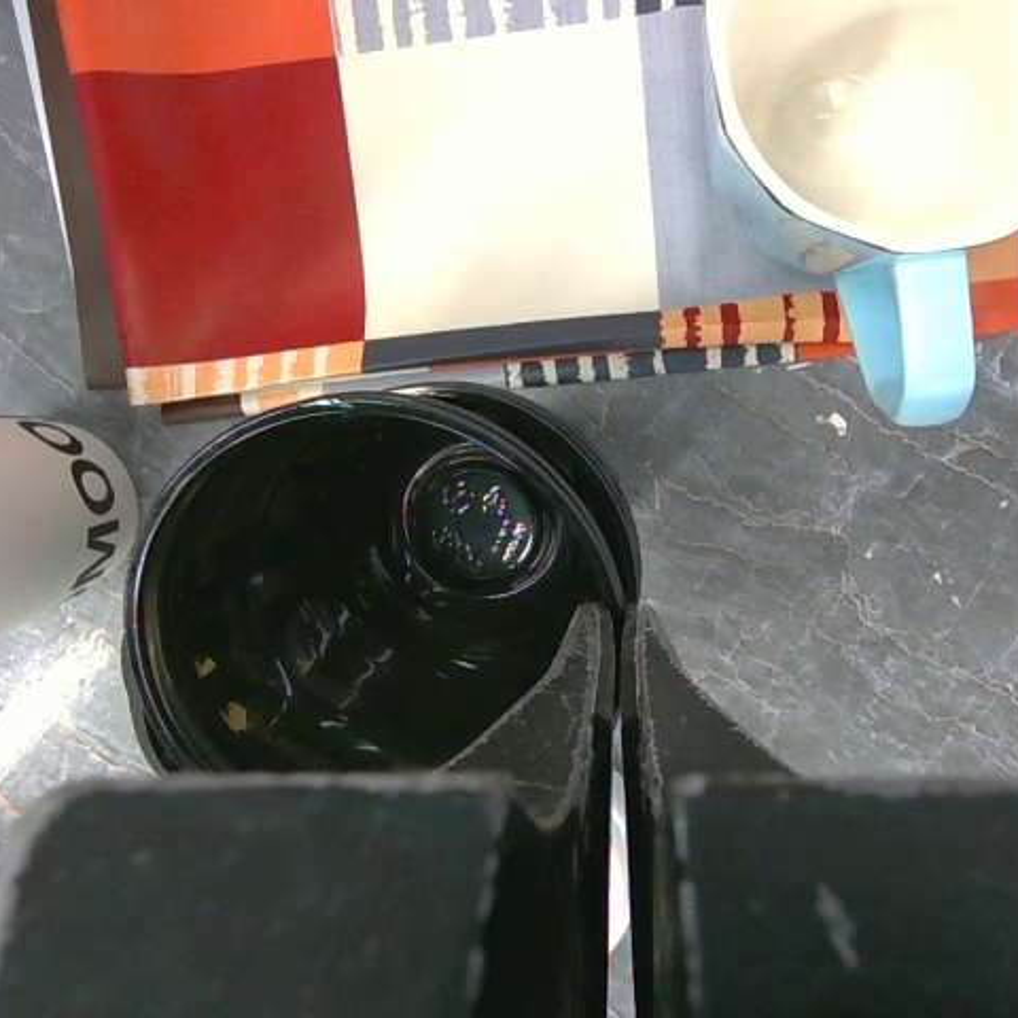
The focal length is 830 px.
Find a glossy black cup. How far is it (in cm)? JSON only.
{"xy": [365, 571], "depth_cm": 20.3}
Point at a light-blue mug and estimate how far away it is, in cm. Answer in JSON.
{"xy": [887, 136], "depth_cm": 25.0}
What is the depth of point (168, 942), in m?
0.03
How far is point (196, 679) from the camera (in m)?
0.16
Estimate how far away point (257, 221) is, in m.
0.27
